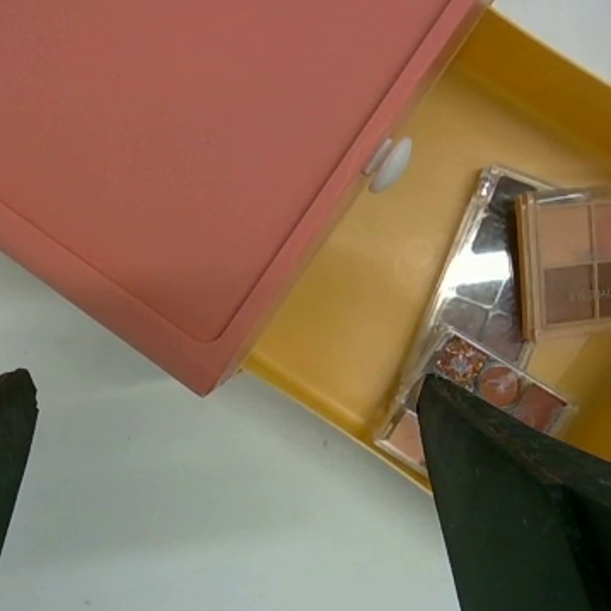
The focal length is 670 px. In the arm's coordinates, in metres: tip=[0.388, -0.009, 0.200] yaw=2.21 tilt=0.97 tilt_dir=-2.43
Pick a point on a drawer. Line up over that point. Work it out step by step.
Drawer: at (509, 103)
Spot straight below the gripper: (280, 379)
Gap right in the picture ≈ 0.115 m
Gap up in the picture ≈ 0.134 m
Picture right, in the arm's axes = (cos(yaw), sin(yaw)) = (cos(2.21), sin(2.21)) = (-0.597, 0.803)
Picture up, in the arm's axes = (-sin(yaw), cos(yaw)) = (-0.803, -0.597)
Move = gap right · picture right + gap up · picture up = 0.115 · (-0.597, 0.803) + 0.134 · (-0.803, -0.597) = (-0.176, 0.012) m
Target = tip + move = (0.388, -0.009) + (-0.176, 0.012) = (0.212, 0.003) m
Distance to move = √((-0.176)² + 0.012²) = 0.176 m
Lined up to begin with (within 0.02 m)? 0.176 ≥ 0.02, so no
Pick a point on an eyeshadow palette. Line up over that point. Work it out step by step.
Eyeshadow palette: at (593, 243)
Spot straight below the gripper: (280, 379)
Gap right in the picture ≈ 0.147 m
Gap up in the picture ≈ 0.062 m
Picture right, in the arm's axes = (cos(yaw), sin(yaw)) = (cos(2.21), sin(2.21)) = (-0.597, 0.803)
Picture up, in the arm's axes = (-sin(yaw), cos(yaw)) = (-0.803, -0.597)
Move = gap right · picture right + gap up · picture up = 0.147 · (-0.597, 0.803) + 0.062 · (-0.803, -0.597) = (-0.138, 0.081) m
Target = tip + move = (0.388, -0.009) + (-0.138, 0.081) = (0.250, 0.072) m
Distance to move = √((-0.138)² + 0.081²) = 0.160 m
Lined up to begin with (within 0.02 m)? 0.160 ≥ 0.02, so no
